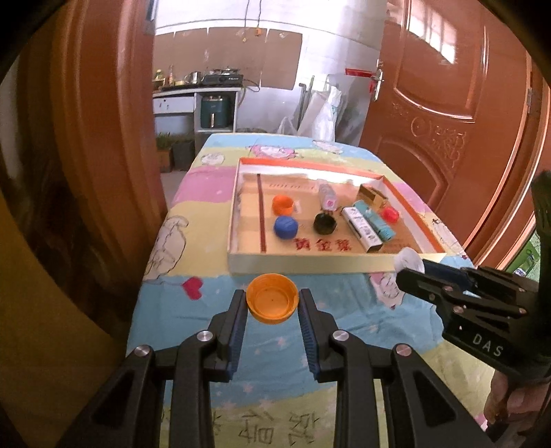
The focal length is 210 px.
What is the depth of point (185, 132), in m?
1.650
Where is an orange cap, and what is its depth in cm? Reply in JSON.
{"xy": [272, 296], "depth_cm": 12.1}
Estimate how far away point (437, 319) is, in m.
0.189
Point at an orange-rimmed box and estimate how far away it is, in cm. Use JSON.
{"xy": [299, 260], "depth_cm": 20.5}
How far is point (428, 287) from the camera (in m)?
0.117
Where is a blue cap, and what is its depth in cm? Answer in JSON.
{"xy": [286, 226], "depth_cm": 25.2}
